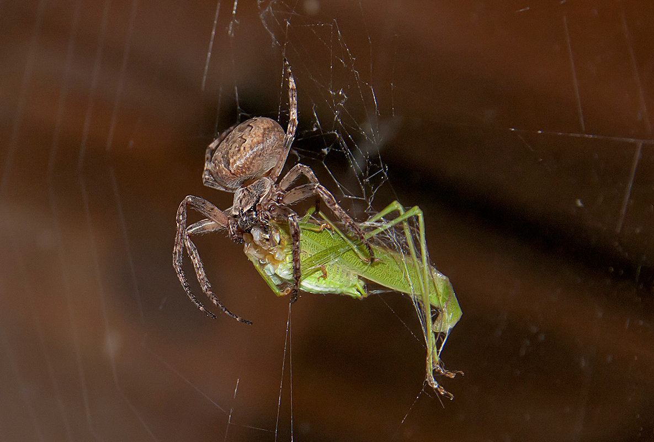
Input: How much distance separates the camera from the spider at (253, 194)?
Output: 5.7 centimeters
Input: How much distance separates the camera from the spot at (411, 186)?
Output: 6.9 centimeters
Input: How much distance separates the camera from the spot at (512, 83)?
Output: 6.0 centimeters
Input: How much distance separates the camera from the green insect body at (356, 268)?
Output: 4.9 centimeters
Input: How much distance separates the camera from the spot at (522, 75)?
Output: 5.9 centimeters
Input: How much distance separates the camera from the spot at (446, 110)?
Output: 6.5 centimeters
